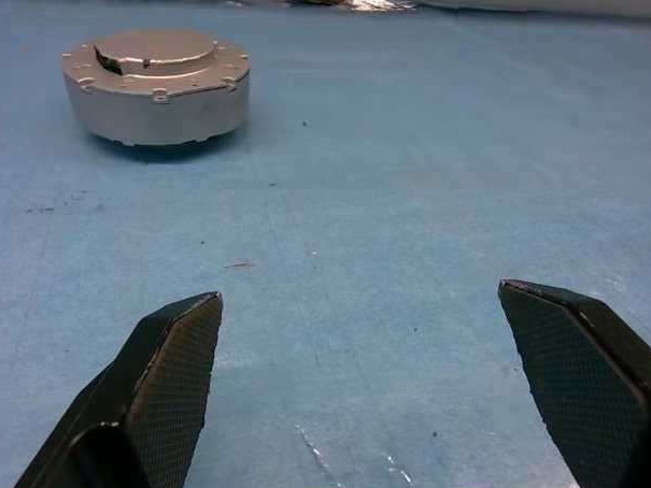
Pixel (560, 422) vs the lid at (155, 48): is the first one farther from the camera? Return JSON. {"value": false}
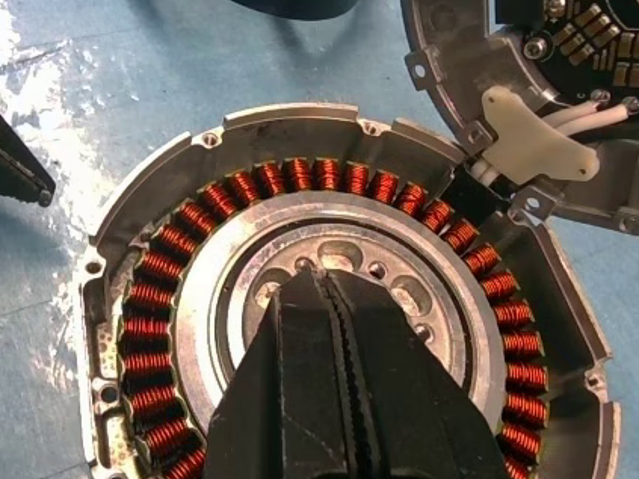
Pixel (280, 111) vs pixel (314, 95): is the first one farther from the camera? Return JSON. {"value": false}
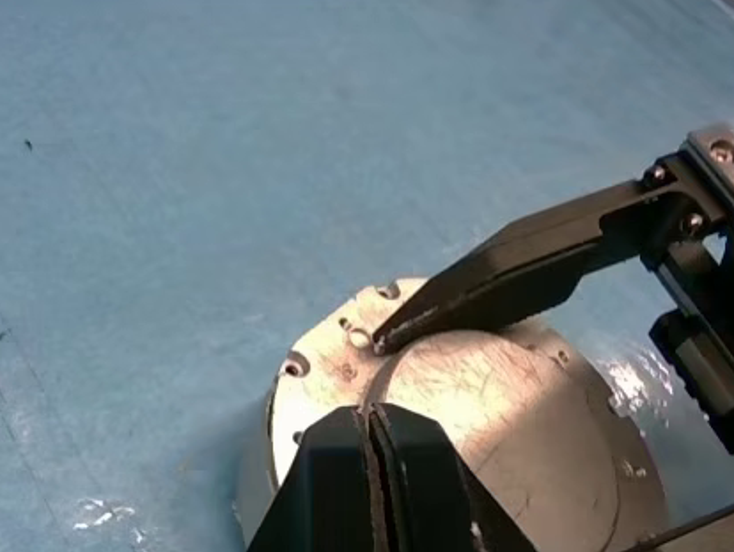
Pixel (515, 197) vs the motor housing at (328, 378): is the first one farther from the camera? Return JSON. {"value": true}
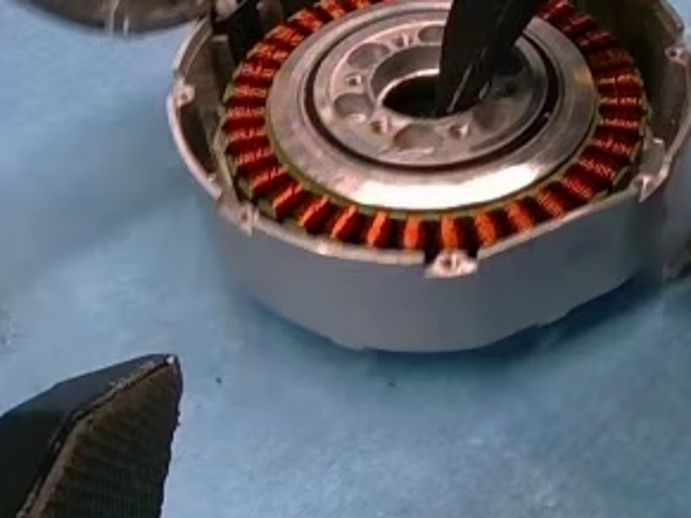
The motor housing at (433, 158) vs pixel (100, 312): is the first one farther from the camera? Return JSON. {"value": false}
